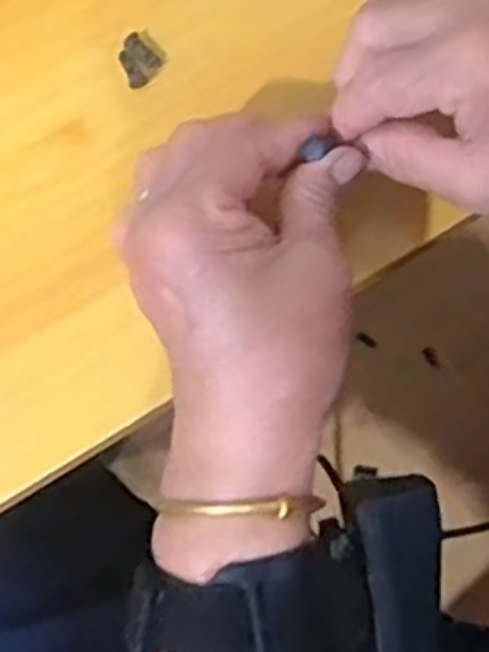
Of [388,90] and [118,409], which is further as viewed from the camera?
[118,409]

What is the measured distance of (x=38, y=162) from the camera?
1.184 feet

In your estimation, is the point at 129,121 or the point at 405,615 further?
the point at 129,121

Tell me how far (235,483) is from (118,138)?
151 millimetres

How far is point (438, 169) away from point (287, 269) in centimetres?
6.3

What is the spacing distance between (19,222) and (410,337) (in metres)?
0.51

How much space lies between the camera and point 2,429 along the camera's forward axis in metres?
0.34

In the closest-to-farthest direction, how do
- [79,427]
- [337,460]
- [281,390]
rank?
[281,390], [79,427], [337,460]

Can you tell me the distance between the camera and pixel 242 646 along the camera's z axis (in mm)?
264

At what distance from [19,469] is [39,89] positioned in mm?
144

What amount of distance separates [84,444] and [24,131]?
122 mm

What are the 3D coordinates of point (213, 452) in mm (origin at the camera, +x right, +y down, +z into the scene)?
(-8, 35, 278)

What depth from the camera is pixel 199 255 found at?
269 millimetres

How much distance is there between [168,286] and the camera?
0.27m

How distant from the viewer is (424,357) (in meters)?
0.80

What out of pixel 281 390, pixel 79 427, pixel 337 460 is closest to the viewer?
pixel 281 390

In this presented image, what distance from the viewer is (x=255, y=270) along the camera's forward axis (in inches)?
10.67

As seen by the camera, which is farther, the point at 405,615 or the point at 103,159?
the point at 103,159

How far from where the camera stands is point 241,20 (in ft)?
1.18

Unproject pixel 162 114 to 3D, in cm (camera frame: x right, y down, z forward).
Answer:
(-3.2, -8.2, 35.9)

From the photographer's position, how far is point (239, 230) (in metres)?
0.27

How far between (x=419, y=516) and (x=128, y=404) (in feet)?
0.36

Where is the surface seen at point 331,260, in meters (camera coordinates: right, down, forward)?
(0.026, -0.020, 0.281)
